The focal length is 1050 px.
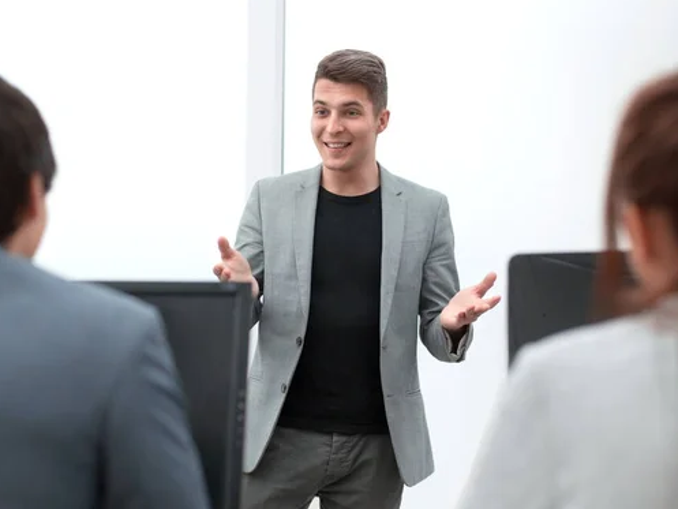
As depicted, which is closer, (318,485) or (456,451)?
(318,485)

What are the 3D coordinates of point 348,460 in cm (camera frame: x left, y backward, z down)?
(-2, -234, 46)

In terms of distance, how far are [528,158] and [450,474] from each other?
110 cm

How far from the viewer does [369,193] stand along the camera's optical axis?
8.21ft

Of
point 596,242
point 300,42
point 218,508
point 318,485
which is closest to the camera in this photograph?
point 218,508

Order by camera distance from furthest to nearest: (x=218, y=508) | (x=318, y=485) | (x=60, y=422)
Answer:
1. (x=318, y=485)
2. (x=218, y=508)
3. (x=60, y=422)

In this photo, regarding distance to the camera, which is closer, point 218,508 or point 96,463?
point 96,463

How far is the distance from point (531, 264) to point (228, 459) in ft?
1.64

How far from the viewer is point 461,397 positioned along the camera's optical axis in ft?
11.6

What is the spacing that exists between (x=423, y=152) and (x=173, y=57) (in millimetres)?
1131

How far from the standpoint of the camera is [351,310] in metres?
2.38

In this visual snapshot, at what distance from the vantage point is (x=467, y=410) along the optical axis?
3518 millimetres

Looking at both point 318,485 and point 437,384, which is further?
point 437,384

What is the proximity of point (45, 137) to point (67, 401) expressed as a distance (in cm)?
32

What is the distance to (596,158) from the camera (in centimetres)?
311

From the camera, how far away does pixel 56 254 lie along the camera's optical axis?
4.20m

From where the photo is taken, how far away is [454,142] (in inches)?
141

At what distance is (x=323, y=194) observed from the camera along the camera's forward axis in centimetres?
251

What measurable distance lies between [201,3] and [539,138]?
157cm

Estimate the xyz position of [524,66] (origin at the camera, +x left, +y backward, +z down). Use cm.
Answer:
(-59, -336, -60)

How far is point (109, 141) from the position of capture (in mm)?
4161

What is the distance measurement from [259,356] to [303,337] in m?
0.15

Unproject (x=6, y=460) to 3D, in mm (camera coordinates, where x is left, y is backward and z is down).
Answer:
(332, -1046, 206)
